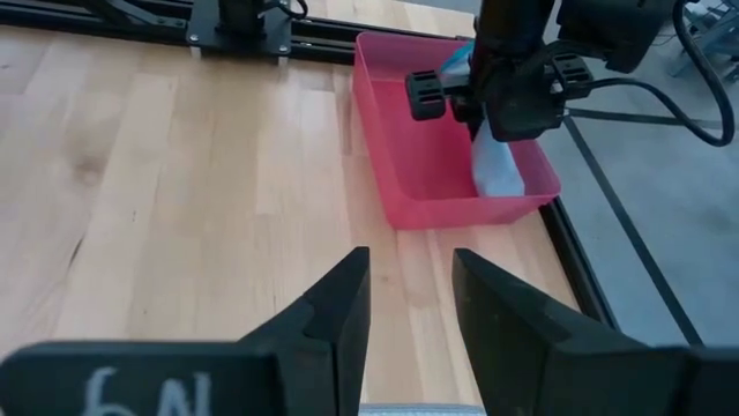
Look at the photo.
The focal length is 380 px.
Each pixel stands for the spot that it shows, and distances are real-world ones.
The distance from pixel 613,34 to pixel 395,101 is 28 cm.
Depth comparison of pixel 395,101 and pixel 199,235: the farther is pixel 395,101.
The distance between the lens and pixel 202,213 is 36 cm.
